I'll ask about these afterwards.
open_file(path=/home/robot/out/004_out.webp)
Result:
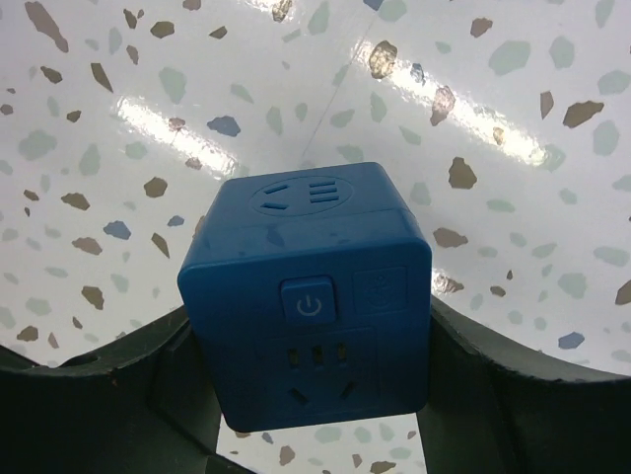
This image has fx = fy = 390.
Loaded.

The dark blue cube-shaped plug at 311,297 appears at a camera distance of 8.8 centimeters.
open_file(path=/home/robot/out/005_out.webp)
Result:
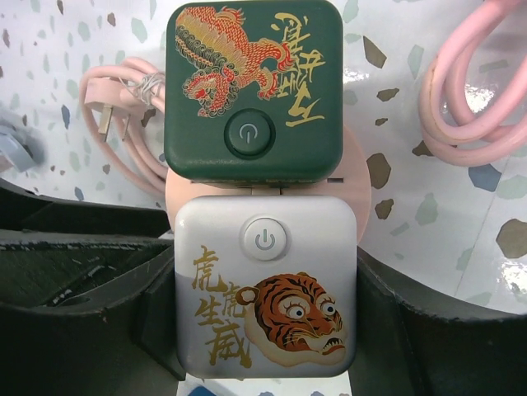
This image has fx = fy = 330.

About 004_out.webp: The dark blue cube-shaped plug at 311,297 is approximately 5.7 centimeters in width.
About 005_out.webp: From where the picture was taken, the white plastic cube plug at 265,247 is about 9.6 centimeters away.
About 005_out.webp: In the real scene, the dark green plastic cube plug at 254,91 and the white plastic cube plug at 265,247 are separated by 4.7 centimeters, point to point.
